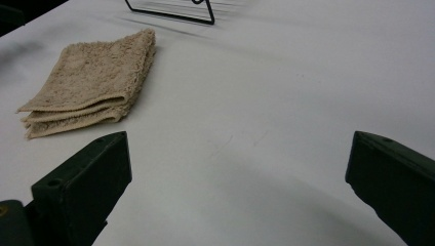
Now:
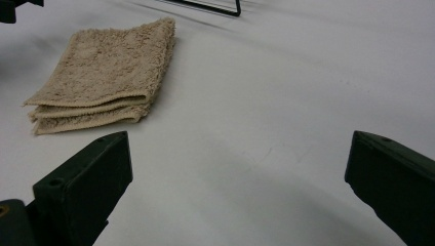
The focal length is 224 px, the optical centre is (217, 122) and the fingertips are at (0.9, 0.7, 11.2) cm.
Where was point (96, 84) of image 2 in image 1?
[83, 90]
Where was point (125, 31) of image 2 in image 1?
[111, 43]
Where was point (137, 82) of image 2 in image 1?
[117, 86]
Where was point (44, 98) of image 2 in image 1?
[36, 105]
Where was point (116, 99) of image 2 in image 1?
[99, 102]
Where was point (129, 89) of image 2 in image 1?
[110, 92]
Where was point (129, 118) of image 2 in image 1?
[110, 118]
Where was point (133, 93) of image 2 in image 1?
[113, 95]
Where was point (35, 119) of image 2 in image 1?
[29, 125]
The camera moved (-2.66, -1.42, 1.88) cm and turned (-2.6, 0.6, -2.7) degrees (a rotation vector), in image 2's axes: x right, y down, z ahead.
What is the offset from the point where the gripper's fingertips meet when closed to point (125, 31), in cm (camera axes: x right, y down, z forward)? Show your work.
Same point in image 1: (111, 43)
Lens distortion: small
Without the rotation = (111, 43) rotated by (2.6, -0.6, 2.7) degrees = (110, 26)
Shift in x = 110 - 125 = -15 px
Pixels from centre = 110 - 217 = -107 px
Depth = (focal length * move right - pixels from centre * move ahead) / shift = (224 * (-2.66) - (-107) * 1.88) / (-15) = (-595.84 - (-201.16)) / (-15) = -394.68 / (-15) = 26.3 cm
Right of the camera ≈ -10.8 cm
Down from the camera ≈ -10.9 cm
From the fingertips = (right, down, depth) - fingertips = (-10.8, -10.9, 26.3) - (0.9, 0.7, 11.2) = (-11.7, -11.6, 15.1) cm
Between the fingers? no
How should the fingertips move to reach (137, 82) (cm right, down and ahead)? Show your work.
Same point in image 1: (117, 86)
Lens distortion: small
Without the rotation = (117, 86) rotated by (2.6, -0.6, 2.7) degrees = (115, 70)
Shift in x = 115 - 137 = -22 px
Pixels from centre = 115 - 217 = -102 px
Depth = (focal length * move right - pixels from centre * move ahead) / shift = (224 * (-2.66) - (-102) * 1.88) / (-22) = (-595.84 - (-191.76)) / (-22) = -404.08 / (-22) = 18.4 cm
Right of the camera = (x - centre x) * depth / focal length = (137 - 217) * 18.4 / 224 = -6.6 cm
Down from the camera = (y - centre y) * depth / focal length = (82 - 122) * 18.4 / 224 = -3.3 cm
From the fingertips = (right, down, depth) - fingertips = (-6.6, -3.3, 18.4) - (0.9, 0.7, 11.2) = (-7.5, -4.0, 7.2) cm
Between the fingers? no
